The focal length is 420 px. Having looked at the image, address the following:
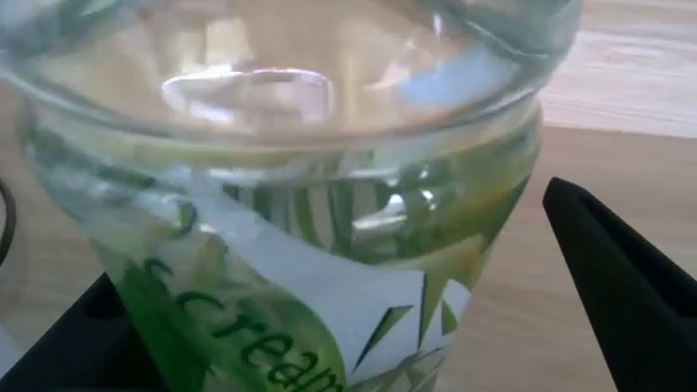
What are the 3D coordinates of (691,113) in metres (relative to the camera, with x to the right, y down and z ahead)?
(0.298, -0.072, 0.360)

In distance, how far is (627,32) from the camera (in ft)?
1.079

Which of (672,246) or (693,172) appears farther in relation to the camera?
(693,172)

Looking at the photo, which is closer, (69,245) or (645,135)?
(69,245)

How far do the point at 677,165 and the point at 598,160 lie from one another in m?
0.064

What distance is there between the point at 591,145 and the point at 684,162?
0.072 metres

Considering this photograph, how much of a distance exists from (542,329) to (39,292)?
25.5 centimetres

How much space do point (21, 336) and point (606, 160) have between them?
0.401 metres

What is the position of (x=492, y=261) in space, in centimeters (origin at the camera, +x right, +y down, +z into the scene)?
(8.3, 3.8, 24.0)

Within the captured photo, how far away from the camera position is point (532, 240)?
0.257 m

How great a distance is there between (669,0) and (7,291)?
0.466 m

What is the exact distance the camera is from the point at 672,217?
282 mm

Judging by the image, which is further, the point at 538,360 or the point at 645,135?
the point at 645,135

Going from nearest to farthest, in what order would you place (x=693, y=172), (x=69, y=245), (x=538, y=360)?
(x=538, y=360) < (x=69, y=245) < (x=693, y=172)

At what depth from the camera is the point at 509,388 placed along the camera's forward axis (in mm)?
177

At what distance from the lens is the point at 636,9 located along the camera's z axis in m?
0.317

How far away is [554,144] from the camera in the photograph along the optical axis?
355 millimetres

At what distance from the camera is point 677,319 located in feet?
0.239

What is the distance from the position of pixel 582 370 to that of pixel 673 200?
0.187 m

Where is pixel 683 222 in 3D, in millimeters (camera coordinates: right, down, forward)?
(227, 18, 278)

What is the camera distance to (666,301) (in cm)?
7.9

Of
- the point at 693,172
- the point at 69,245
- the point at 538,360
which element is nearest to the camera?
the point at 538,360

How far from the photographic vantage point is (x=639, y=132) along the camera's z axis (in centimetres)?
37.6
